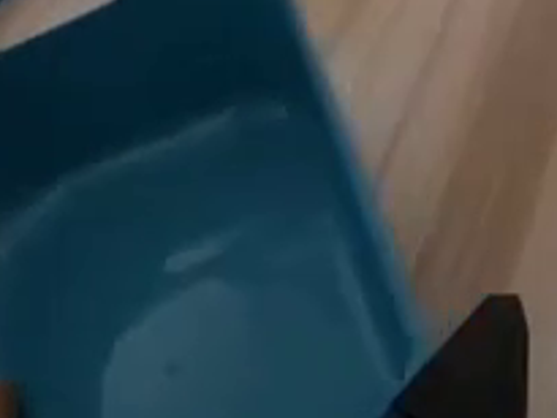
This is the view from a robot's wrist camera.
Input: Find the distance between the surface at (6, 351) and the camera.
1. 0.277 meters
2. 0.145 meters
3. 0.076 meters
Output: 1. 0.277 meters
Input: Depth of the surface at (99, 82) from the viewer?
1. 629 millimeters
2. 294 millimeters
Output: 2. 294 millimeters
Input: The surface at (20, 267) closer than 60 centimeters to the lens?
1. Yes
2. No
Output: 1. Yes
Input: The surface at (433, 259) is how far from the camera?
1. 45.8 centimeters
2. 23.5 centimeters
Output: 2. 23.5 centimeters
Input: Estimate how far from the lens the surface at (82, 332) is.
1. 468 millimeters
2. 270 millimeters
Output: 2. 270 millimeters
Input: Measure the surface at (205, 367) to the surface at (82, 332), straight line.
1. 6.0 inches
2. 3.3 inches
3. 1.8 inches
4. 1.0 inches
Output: 3. 1.8 inches
